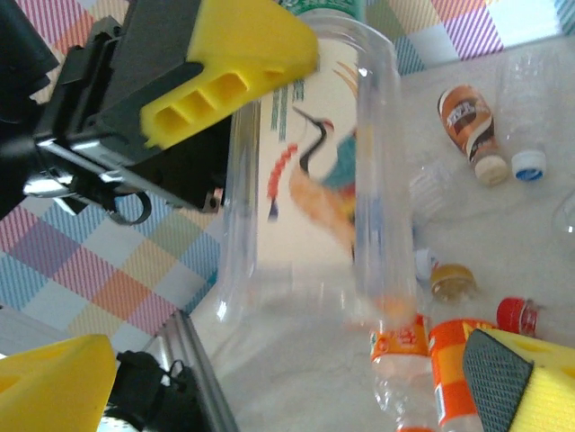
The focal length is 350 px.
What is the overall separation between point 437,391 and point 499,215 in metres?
0.22

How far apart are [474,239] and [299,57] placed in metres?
0.36

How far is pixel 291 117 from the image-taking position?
10.8cm

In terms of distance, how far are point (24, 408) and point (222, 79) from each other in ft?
0.31

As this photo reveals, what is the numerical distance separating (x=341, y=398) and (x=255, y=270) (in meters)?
0.34

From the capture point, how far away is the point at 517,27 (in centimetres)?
54.4

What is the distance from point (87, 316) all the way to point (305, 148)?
31.01 inches

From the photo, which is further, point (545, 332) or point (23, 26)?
point (545, 332)

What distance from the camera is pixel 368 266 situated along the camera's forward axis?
0.09 m

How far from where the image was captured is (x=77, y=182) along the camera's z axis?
17.6 cm

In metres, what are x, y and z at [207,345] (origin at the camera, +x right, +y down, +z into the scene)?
(-0.135, 0.227, 0.626)

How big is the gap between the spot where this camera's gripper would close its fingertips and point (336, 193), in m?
0.04

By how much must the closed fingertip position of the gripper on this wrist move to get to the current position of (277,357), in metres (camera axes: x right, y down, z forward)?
(-0.010, 0.157, 0.390)

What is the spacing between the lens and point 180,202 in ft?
0.55

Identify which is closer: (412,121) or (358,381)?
(358,381)

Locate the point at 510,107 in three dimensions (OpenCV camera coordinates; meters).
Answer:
(0.262, -0.126, 0.402)

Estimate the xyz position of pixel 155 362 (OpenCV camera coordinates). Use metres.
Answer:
(-0.178, 0.202, 0.490)

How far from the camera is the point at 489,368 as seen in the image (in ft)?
0.27

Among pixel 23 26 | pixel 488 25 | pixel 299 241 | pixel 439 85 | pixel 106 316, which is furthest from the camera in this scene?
pixel 106 316

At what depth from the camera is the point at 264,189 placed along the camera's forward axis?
0.339 ft

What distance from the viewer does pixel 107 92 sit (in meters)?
0.11

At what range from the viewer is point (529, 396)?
0.07 meters

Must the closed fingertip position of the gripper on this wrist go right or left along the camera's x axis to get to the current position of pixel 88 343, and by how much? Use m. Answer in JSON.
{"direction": "left", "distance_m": 0.048}

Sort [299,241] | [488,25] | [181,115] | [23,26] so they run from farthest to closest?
[488,25] → [23,26] → [181,115] → [299,241]

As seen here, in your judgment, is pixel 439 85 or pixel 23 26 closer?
pixel 23 26

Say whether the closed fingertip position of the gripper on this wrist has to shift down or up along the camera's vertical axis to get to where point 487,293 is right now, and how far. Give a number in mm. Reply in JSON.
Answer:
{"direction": "down", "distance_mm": 39}

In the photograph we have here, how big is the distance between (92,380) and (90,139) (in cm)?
7.7
